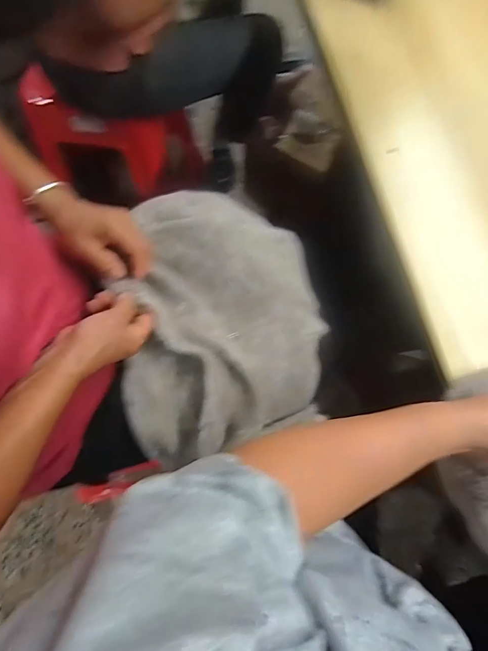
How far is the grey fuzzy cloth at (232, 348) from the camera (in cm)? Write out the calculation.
Endpoints: (185, 190), (185, 466)
True size ≈ 36.8 cm
Size in pixels = 466 − 190 = 276 px
Focal length ≈ 390 px
Depth = focal length × true size ÷ size in pixels = 390 × 36.8 ÷ 276 = 52.0 cm
